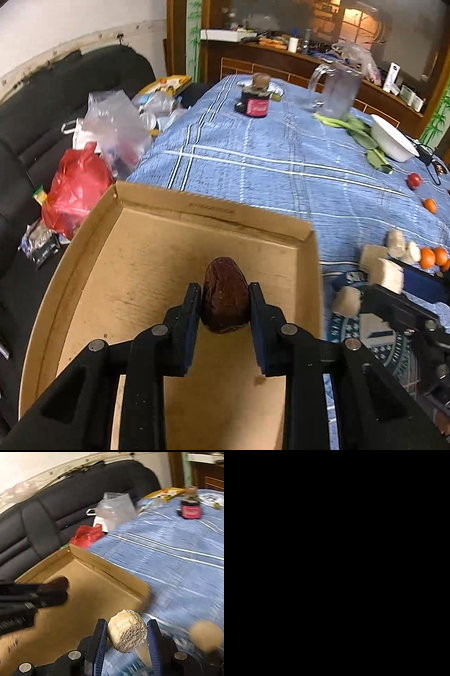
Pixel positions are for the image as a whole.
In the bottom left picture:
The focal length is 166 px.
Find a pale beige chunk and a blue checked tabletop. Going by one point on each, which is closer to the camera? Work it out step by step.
Pale beige chunk: at (126, 633), depth ≈ 11.3 cm
Blue checked tabletop: at (195, 567), depth ≈ 27.2 cm
Comparison: 11.3 < 27.2
Answer: pale beige chunk
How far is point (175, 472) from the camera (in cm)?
117.5
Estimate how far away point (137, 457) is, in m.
1.178
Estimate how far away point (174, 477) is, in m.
1.214
